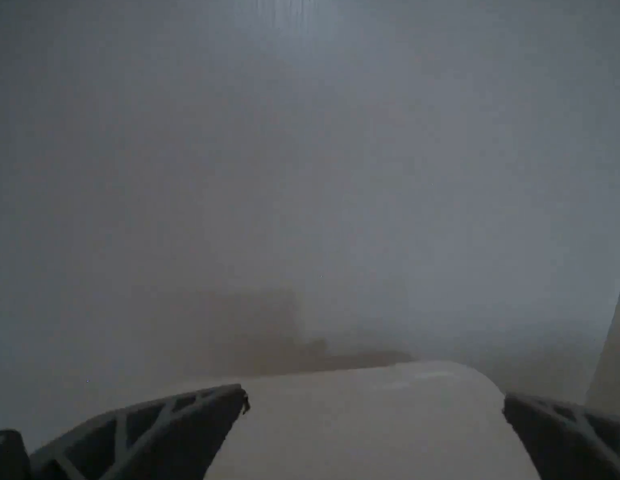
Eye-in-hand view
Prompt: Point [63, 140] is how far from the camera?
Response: Roughly 14.0 in.

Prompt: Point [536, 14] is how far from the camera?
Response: Roughly 14.5 in.

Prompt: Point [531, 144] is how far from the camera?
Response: Roughly 16.1 in.

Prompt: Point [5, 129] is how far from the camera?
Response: Roughly 13.6 in.

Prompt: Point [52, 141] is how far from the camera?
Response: Roughly 13.9 in.

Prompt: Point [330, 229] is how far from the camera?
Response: Roughly 16.1 in.

